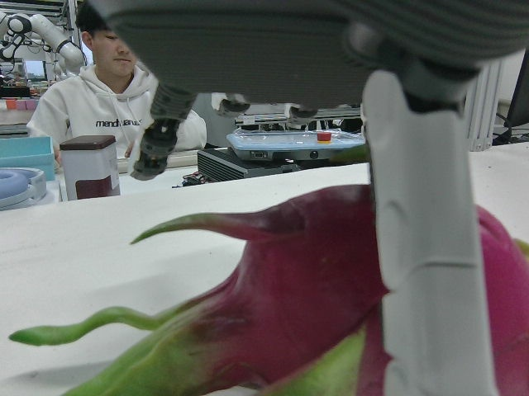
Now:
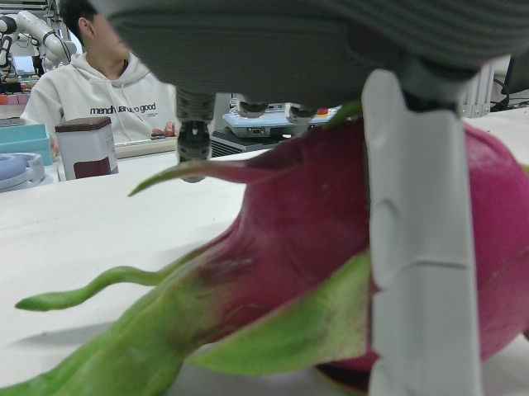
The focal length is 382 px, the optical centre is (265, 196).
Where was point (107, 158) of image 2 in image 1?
[109, 177]
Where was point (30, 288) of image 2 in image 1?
[24, 320]
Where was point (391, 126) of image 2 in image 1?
moved
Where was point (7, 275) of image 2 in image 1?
[2, 304]
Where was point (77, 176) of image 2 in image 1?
[78, 194]
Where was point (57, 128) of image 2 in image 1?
[62, 146]
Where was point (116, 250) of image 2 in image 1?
[111, 282]
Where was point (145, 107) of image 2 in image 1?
hidden
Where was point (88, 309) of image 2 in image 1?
[80, 347]
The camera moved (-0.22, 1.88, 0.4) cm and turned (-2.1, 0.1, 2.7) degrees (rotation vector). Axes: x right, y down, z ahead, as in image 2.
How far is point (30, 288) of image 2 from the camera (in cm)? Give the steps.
In image 1: (24, 320)
Lens distortion: small
With the camera's turn undone = (24, 320) rotated by (2.1, -0.1, -2.7) degrees = (32, 316)
Disparity in y = 316 - 288 = 28 px
Pixels from centre = 316 - 196 = 120 px
Depth = (focal length * move down - pixels from centre * move ahead) / disparity = (382 * 1.88 - 120 * 0.4) / 28 = (718.16 - 48) / 28 = 670.16 / 28 = 23.9 cm
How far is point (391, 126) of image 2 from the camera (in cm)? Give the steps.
In image 1: it moved, so can't triangulate
Depth: about 7.3 cm
